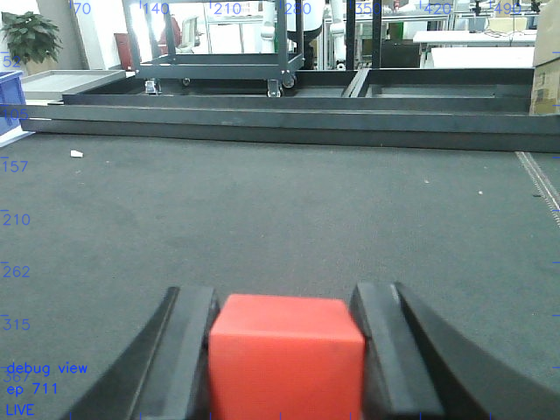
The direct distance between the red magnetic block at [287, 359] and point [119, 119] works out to 45.2 inches.
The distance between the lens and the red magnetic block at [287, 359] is 3.5 inches.
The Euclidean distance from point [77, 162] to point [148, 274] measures 20.5 inches.
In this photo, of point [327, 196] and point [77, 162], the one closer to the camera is point [327, 196].
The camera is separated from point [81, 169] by 38.1 inches.
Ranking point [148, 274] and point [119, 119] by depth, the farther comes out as point [119, 119].
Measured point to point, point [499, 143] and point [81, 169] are 35.5 inches apart.
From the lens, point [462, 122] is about 35.7 inches away.
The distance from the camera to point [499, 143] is 35.7 inches.
